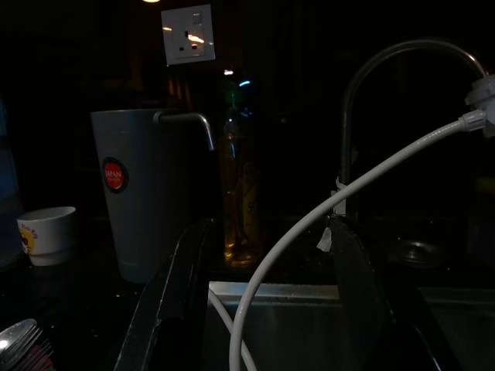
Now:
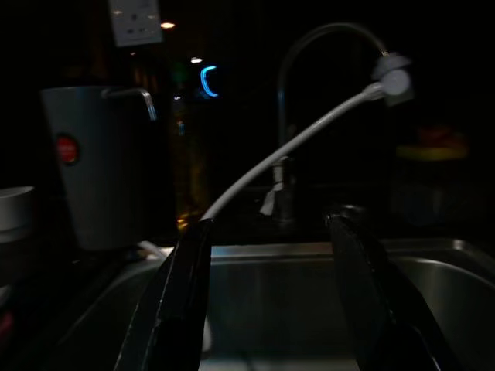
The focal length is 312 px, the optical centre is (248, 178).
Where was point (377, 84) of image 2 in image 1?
[478, 112]
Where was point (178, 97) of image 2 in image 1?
[232, 119]
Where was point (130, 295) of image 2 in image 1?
hidden
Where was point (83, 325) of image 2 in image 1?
out of view
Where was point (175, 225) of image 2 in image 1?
[224, 257]
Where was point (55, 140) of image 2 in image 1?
[101, 165]
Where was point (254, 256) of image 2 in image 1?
[310, 299]
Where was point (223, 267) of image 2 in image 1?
[276, 309]
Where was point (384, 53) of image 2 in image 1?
[485, 75]
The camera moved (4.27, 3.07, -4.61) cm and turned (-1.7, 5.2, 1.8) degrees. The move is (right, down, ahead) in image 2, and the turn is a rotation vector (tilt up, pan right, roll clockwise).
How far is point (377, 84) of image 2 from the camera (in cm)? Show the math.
In image 1: (478, 112)
Lens distortion: small
With the camera's turn undone = (478, 112) rotated by (1.7, -5.2, -1.8) degrees = (436, 100)
Disparity in x = 436 - 377 = 59 px
Pixels from centre = 436 - 248 = 188 px
Depth = (focal length * move right - pixels from centre * move ahead) / disparity = (312 * 4.27 - 188 * (-4.61)) / 59 = (1332.24 - (-866.68)) / 59 = 2198.92 / 59 = 37.3 cm
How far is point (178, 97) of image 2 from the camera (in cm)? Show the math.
In image 1: (232, 119)
Lens distortion: small
With the camera's turn undone = (232, 119) rotated by (1.7, -5.2, -1.8) degrees = (201, 110)
Disparity in x = 201 - 178 = 23 px
Pixels from centre = 201 - 248 = -47 px
Depth = (focal length * move right - pixels from centre * move ahead) / disparity = (312 * 4.27 - (-47) * (-4.61)) / 23 = (1332.24 - 216.67) / 23 = 1115.57 / 23 = 48.5 cm
